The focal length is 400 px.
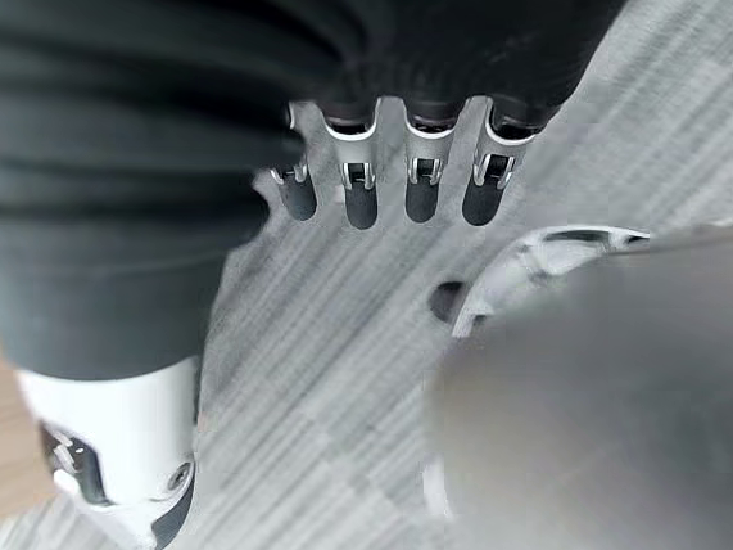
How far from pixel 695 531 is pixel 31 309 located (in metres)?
0.140

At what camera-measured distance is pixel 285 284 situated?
2.240 feet

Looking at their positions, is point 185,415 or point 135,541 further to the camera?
point 135,541

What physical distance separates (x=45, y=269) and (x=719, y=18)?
70.3 centimetres

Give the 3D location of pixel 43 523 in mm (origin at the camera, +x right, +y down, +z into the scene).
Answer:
(-803, 616, 918)

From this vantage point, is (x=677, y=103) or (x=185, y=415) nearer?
(x=185, y=415)

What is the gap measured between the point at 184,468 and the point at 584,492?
0.113m

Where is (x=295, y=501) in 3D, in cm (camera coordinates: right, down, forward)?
(-12.9, 41.4, 70.7)

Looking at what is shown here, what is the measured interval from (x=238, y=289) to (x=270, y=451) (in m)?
0.303

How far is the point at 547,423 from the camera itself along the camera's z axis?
0.130 metres

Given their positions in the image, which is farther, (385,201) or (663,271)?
(385,201)

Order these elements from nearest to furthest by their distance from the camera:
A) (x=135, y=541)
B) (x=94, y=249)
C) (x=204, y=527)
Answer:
(x=94, y=249), (x=135, y=541), (x=204, y=527)

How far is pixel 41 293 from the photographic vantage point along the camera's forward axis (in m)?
0.051

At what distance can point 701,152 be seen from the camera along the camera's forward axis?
0.521 metres

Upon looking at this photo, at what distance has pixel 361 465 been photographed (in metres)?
0.666

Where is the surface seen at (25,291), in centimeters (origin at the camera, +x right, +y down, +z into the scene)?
(-4.4, 0.2, 5.0)

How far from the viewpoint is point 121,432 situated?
0.080 meters

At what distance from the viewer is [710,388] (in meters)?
0.110

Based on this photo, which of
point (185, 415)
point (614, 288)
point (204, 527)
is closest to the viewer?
point (185, 415)

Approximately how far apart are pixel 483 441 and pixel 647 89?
56.4cm

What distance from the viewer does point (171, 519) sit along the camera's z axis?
0.117m

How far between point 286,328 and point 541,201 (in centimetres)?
43.2

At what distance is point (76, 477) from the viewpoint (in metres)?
0.085
